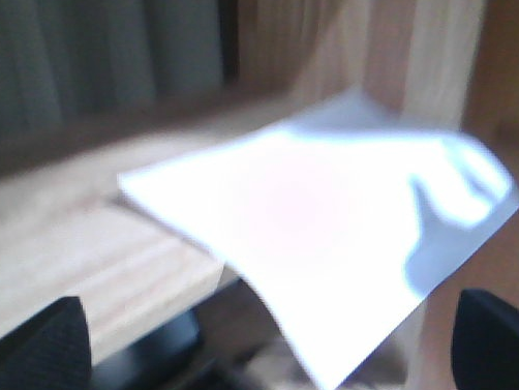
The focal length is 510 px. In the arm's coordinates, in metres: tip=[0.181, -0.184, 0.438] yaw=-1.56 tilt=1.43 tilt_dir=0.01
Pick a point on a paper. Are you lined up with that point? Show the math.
Paper: at (324, 242)
Going straight down, the gripper lands: below the picture
Offset right in the picture ~ 0.043 m
Offset up in the picture ~ 0.208 m
Picture right, in the arm's axes = (cos(yaw), sin(yaw)) = (cos(-1.56), sin(-1.56)) = (0.011, -1.000)
Picture up, in the arm's axes = (-sin(yaw), cos(yaw)) = (1.000, 0.011)
Move = offset right * picture right + offset up * picture up = 0.043 * (0.011, -1.000) + 0.208 * (1.000, 0.011) = (0.208, -0.041) m
Goal = tip + move = (0.181, -0.184) + (0.208, -0.041) = (0.389, -0.225) m
Length of the move = sqrt(0.208**2 + (-0.041)**2) = 0.212 m
Lined up (within 0.02 m)? 0.212 >= 0.02, so no
